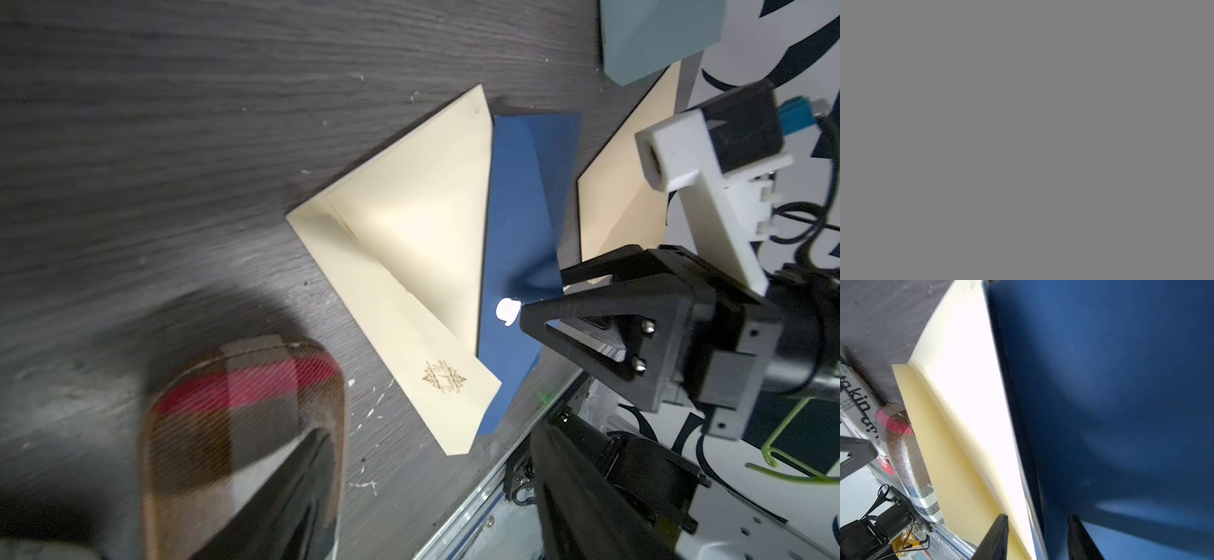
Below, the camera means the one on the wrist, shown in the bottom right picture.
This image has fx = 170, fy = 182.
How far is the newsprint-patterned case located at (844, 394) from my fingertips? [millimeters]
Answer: Roughly 256 mm.
